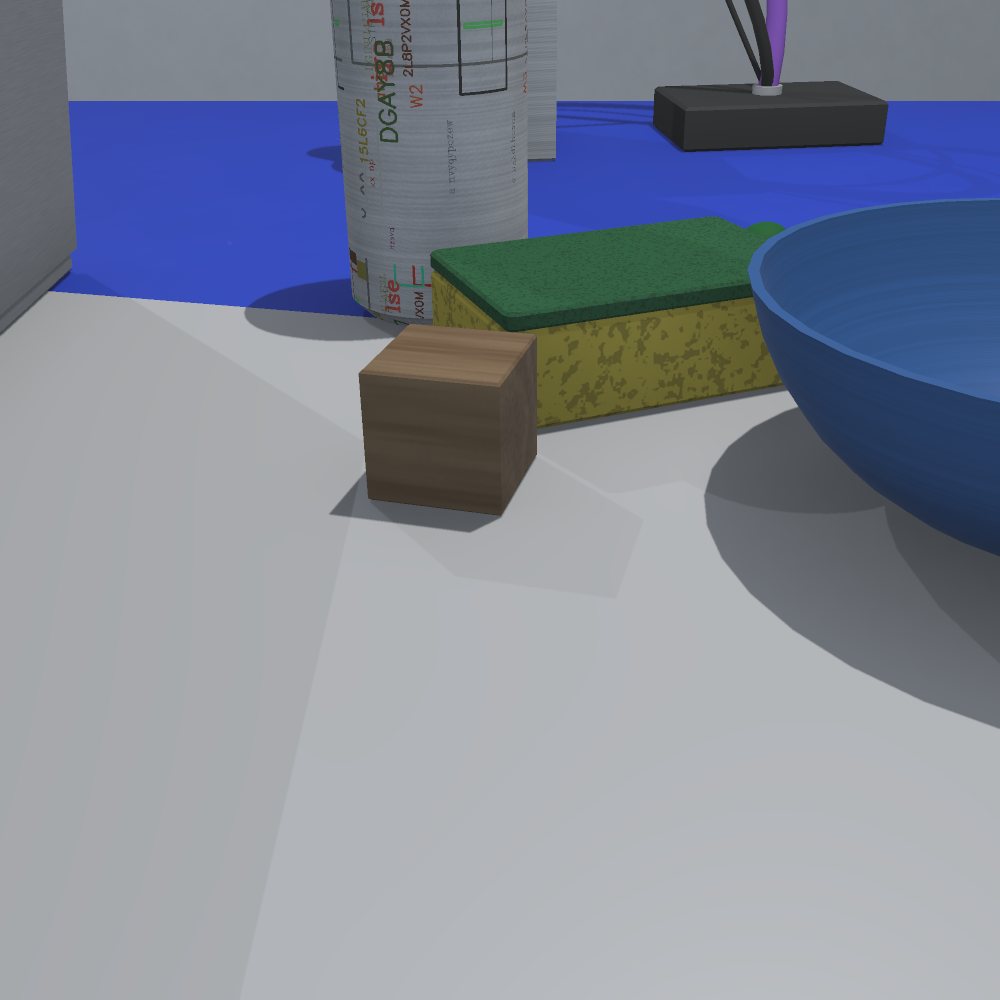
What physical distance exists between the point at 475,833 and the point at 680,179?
1.722 feet

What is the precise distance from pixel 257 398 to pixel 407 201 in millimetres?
92

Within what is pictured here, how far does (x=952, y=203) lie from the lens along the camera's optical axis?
0.364 m

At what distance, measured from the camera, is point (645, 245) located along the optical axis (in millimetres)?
400

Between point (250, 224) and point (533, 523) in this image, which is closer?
point (533, 523)

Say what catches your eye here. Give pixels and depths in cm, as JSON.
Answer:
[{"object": "sponge", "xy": [617, 313], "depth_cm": 35.2}]

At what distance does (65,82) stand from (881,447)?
0.384 metres

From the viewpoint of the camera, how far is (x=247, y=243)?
1.827 feet

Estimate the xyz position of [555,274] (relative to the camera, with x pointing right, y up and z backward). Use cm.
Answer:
(1.8, 7.2, -37.2)

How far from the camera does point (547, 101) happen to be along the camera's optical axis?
27.23 inches

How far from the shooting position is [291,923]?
7.53 inches

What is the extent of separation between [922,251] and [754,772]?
0.210 metres

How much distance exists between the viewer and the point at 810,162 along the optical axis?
27.41 inches

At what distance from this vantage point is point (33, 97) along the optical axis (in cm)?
45.1

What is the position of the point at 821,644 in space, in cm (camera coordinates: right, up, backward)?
(7.1, -3.2, -25.8)

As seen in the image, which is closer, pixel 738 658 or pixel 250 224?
pixel 738 658

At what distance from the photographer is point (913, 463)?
253mm

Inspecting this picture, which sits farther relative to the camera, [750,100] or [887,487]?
[750,100]
